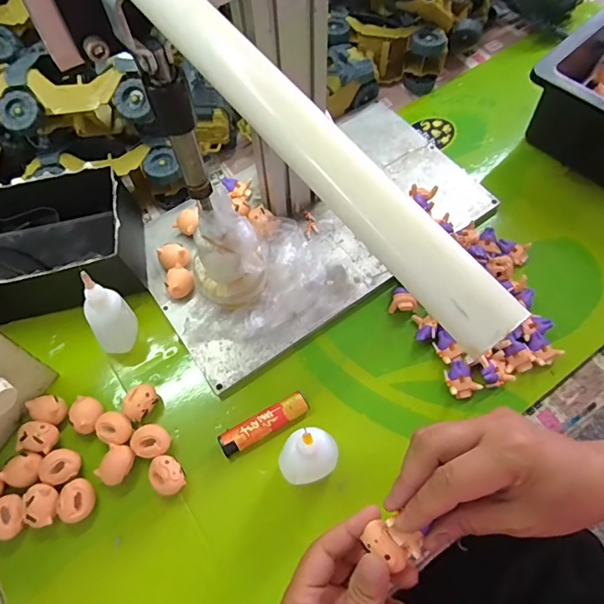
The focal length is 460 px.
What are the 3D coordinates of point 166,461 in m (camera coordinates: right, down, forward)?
(-0.107, 0.125, 0.364)

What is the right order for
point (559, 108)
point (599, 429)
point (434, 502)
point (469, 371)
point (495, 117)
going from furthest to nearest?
point (599, 429), point (495, 117), point (559, 108), point (469, 371), point (434, 502)

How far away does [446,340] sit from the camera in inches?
16.50

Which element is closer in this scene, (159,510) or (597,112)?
(159,510)

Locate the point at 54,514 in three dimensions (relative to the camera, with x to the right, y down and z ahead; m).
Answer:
(-0.189, 0.162, 0.354)

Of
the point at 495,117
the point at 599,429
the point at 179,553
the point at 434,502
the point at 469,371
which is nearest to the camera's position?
the point at 434,502

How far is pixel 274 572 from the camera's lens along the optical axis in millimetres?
346

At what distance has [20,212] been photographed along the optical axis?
449 mm

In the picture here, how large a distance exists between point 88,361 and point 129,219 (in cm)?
14.1

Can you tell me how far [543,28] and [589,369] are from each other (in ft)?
1.457

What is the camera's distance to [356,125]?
0.540m

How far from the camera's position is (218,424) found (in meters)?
0.401

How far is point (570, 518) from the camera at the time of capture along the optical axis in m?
0.267

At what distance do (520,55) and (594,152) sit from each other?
0.199 m

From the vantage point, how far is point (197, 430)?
397mm

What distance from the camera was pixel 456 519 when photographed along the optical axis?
280 mm

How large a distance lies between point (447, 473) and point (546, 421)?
18.9 cm

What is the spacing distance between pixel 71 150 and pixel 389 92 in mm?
388

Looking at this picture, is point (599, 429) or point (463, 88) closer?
point (463, 88)

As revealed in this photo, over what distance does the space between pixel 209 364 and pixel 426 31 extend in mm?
456

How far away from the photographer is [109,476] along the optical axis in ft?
1.208

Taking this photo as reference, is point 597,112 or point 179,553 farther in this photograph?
point 597,112

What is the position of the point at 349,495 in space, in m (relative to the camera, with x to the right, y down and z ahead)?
(0.038, 0.156, 0.374)
